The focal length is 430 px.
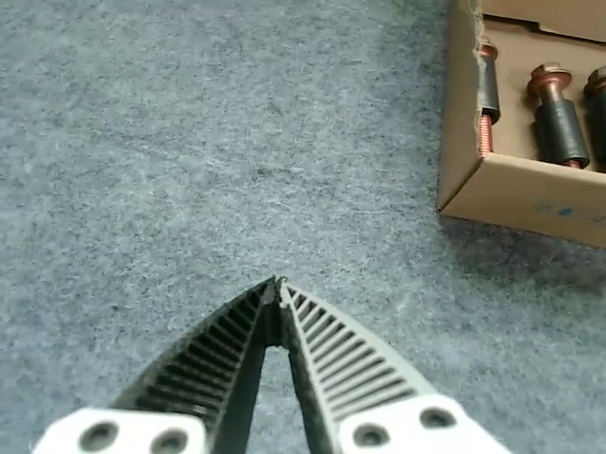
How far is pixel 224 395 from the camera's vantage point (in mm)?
84

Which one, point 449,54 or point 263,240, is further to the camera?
point 449,54

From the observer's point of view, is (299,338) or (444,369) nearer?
(299,338)

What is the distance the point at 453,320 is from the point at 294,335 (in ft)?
0.346

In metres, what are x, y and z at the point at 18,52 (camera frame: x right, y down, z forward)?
(-0.155, -0.096, 0.233)

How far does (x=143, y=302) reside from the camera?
0.601 feet

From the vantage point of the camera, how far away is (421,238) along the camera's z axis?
199mm

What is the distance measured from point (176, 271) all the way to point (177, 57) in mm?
123

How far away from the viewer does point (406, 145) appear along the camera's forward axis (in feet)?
0.718

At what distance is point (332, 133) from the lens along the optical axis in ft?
0.721

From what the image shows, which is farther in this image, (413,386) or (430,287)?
(430,287)

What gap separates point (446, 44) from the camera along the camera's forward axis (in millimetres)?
246

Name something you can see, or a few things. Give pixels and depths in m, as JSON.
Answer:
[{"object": "cardboard box", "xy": [530, 194], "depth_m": 0.173}]

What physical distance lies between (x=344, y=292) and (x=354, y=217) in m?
0.037

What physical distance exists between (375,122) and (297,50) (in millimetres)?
62

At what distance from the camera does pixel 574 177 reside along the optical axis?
15.7cm

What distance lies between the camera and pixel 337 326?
0.343 feet

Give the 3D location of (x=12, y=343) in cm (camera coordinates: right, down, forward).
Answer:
(-11.9, 4.8, 17.5)
